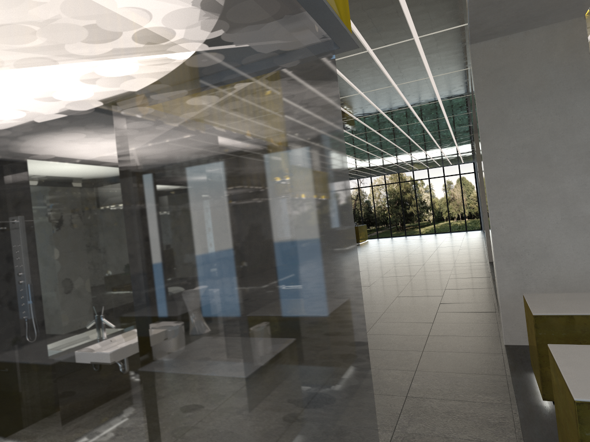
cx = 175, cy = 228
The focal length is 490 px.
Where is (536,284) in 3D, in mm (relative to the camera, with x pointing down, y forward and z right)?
(952, 8421, 6172)

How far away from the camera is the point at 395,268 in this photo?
21.6m

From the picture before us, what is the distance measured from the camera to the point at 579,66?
7975 mm

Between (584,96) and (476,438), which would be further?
(584,96)

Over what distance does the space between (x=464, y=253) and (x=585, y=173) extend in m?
18.7

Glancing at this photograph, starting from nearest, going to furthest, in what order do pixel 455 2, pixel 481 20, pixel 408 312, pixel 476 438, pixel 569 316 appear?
pixel 476 438
pixel 569 316
pixel 481 20
pixel 455 2
pixel 408 312

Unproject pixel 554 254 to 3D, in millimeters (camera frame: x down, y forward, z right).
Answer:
(431, 8266, 6370)

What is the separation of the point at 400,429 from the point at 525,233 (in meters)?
4.88

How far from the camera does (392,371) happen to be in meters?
7.91

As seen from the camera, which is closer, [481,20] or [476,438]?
[476,438]

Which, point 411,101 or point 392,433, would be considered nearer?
point 392,433

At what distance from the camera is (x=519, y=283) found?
8540mm

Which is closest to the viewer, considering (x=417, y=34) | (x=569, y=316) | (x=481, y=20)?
(x=569, y=316)

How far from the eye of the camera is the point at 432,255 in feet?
84.1

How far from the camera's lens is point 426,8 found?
829 centimetres

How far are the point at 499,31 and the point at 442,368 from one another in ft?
18.6

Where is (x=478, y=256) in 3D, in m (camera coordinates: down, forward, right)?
(1.30, 22.84, 14.07)

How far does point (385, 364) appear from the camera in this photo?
327 inches

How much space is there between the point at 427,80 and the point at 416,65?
1.76m

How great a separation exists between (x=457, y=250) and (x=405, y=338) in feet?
66.6

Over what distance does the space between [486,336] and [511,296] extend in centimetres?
113

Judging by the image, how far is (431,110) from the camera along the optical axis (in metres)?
17.2

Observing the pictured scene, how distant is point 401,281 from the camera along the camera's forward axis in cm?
1753
